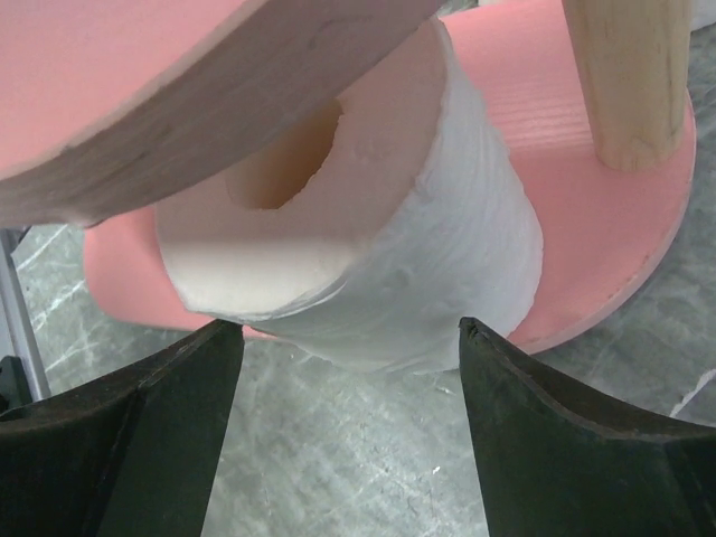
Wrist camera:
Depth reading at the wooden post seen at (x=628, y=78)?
13.8 cm.
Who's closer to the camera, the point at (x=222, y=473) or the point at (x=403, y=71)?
The point at (x=403, y=71).
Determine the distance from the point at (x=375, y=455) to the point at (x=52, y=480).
18.8 cm.
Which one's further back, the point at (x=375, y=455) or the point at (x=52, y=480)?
The point at (x=375, y=455).
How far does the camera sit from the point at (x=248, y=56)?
5.3 cm.
